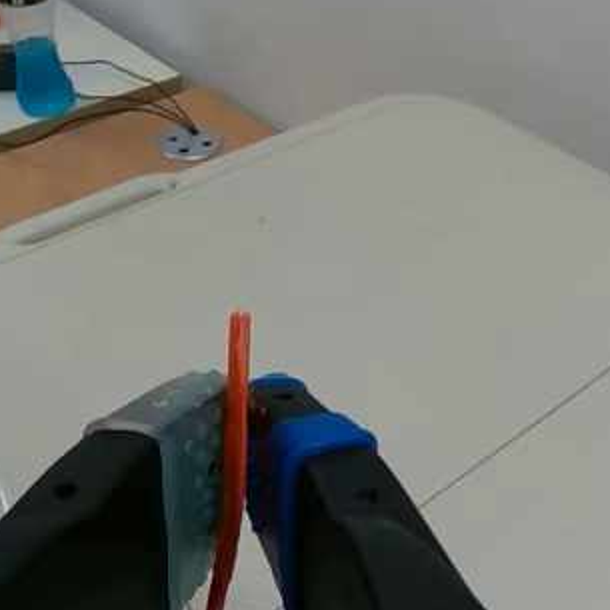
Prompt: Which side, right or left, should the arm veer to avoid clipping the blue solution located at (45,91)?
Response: right

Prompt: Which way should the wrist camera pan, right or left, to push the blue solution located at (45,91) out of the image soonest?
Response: right

